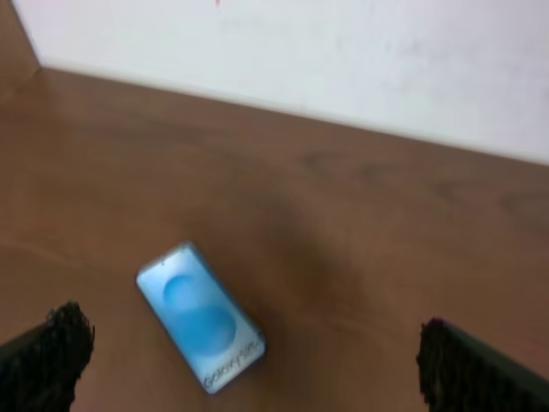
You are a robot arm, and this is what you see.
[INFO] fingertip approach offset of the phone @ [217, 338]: 21.1 cm.
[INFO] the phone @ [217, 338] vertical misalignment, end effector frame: Down 21.5 cm.
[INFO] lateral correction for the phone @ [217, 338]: Left.
